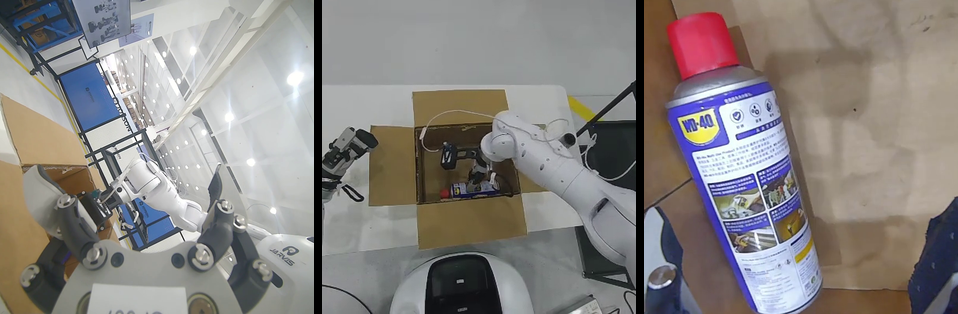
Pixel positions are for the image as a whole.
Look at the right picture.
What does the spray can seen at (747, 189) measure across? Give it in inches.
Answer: 2.3 in
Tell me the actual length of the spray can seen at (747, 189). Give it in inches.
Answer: 7.5 in
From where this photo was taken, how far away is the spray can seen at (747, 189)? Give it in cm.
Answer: 14.7 cm
